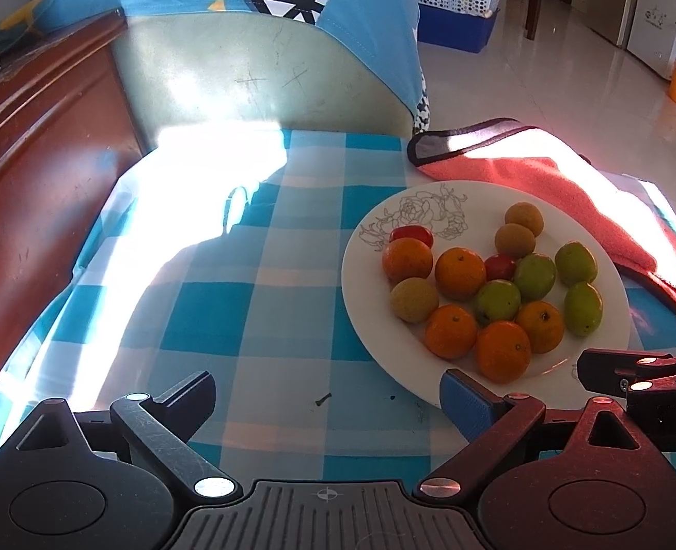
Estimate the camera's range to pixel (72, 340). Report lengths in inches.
9.3 inches
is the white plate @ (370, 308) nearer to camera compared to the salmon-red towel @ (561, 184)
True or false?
True
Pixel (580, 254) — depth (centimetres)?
22.5 centimetres
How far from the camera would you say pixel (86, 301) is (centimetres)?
26.2 centimetres
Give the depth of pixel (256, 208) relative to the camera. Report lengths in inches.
12.4 inches
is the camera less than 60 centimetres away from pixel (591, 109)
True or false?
False
